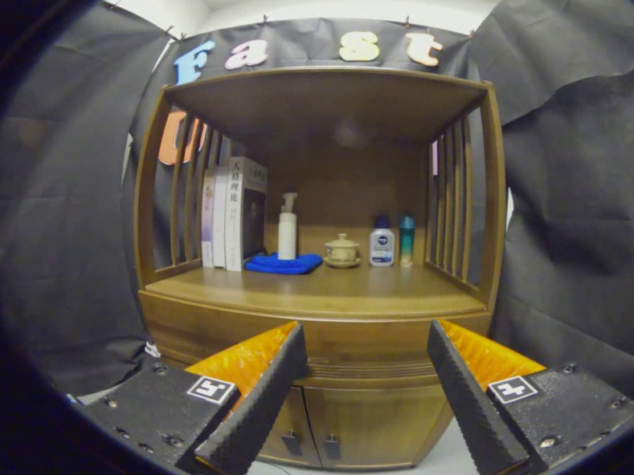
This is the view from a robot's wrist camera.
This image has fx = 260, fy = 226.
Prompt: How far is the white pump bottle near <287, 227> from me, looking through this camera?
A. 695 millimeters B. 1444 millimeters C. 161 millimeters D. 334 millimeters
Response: A

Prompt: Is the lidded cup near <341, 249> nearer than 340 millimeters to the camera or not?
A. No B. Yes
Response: A

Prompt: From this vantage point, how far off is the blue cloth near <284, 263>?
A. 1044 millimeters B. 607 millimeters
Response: B

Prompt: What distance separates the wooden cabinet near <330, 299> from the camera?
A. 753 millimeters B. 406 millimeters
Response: B

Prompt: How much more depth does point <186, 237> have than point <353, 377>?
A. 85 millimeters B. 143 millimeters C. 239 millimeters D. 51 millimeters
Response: C

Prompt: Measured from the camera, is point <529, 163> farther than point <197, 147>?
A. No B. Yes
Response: B

